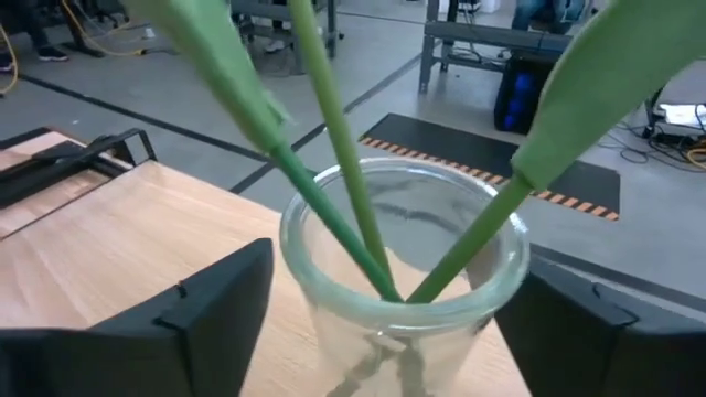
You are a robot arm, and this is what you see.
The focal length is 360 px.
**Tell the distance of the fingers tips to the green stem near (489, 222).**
The green stem near (489, 222) is located 3.5 cm from the end effector's fingertips.

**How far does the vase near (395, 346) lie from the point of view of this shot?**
The photo places the vase near (395, 346) at a depth of 8.2 cm.

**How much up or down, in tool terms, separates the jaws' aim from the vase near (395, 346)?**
Viewed through the wrist-mounted camera, the vase near (395, 346) is displaced vertically from the gripper's boresight by 0.6 cm down.

